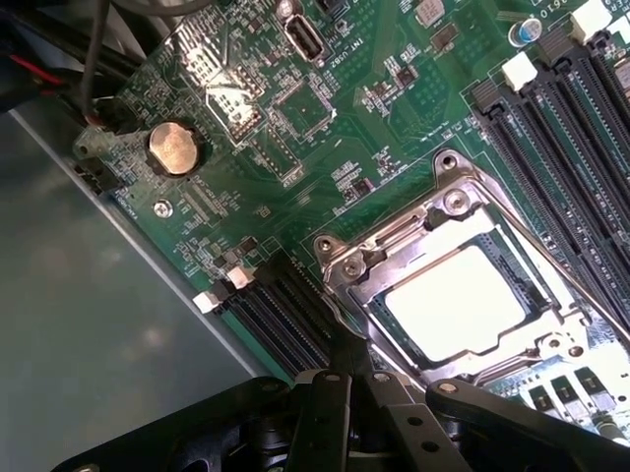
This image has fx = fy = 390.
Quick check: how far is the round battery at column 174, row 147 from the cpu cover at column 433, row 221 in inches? 4.0 in
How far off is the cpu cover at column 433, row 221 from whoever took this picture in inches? 5.6 in
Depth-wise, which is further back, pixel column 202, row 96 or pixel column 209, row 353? pixel column 209, row 353
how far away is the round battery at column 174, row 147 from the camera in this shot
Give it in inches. 5.8 in
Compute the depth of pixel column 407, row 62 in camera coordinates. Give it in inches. 5.0 in
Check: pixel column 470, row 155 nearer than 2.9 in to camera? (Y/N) N
